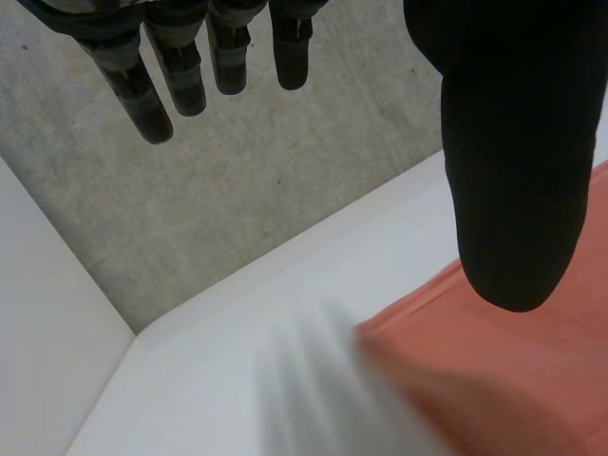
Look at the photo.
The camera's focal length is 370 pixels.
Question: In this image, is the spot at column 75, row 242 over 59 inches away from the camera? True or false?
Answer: false

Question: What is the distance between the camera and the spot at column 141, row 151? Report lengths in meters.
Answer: 0.615 meters

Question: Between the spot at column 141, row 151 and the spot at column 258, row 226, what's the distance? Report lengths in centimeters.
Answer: 23.2 centimeters

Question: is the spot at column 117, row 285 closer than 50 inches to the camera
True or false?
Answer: true

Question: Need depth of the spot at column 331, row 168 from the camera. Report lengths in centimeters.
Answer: 67.3 centimeters

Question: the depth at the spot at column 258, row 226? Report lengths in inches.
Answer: 26.4 inches

